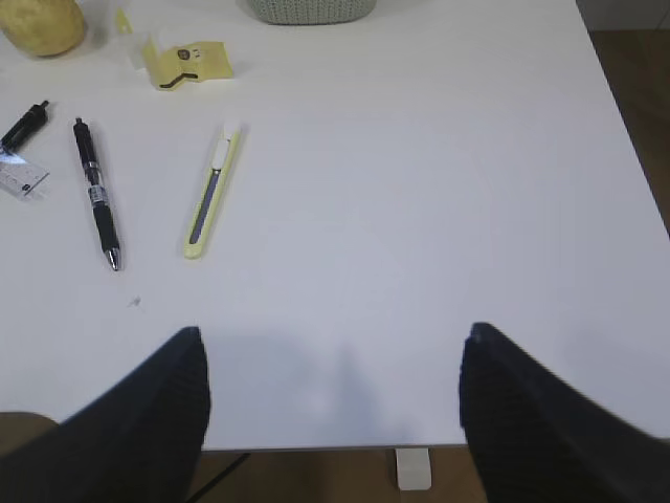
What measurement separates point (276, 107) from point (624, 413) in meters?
0.342

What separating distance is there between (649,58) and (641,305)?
1.344 metres

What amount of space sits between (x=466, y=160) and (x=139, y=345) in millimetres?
280

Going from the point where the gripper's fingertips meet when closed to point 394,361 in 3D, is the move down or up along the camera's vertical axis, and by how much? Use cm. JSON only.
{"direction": "down", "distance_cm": 5.9}

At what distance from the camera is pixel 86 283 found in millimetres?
364

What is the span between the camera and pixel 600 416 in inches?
3.13

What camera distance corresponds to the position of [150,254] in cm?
37.5

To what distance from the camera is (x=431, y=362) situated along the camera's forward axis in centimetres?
33.7

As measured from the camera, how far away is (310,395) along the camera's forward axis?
1.074 ft

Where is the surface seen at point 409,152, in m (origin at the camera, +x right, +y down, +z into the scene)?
(0.060, -0.065, 0.421)

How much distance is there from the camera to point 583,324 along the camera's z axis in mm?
350

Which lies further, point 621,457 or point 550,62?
point 550,62

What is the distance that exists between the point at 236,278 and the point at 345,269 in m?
0.079

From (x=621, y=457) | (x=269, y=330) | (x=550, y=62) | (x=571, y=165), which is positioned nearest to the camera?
(x=621, y=457)

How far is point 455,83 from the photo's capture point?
1.507 feet

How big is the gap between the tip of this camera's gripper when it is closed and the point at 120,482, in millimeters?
57

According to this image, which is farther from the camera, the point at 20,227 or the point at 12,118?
the point at 12,118

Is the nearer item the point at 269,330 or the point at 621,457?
the point at 621,457

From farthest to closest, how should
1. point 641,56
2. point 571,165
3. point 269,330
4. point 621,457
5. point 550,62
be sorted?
point 641,56
point 550,62
point 571,165
point 269,330
point 621,457

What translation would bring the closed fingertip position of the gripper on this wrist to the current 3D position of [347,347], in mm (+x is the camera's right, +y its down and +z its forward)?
(8, 51, 221)

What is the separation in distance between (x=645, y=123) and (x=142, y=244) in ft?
4.328

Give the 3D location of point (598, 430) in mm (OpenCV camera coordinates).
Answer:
(38, 29, 75)

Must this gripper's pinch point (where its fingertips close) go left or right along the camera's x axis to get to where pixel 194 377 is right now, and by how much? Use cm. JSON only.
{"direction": "left", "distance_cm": 2.8}

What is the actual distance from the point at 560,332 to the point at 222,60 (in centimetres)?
34.4

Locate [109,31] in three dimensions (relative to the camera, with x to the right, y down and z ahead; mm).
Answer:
(-217, -191, 494)

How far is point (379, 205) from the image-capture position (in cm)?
39.5

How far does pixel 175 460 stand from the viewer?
97mm
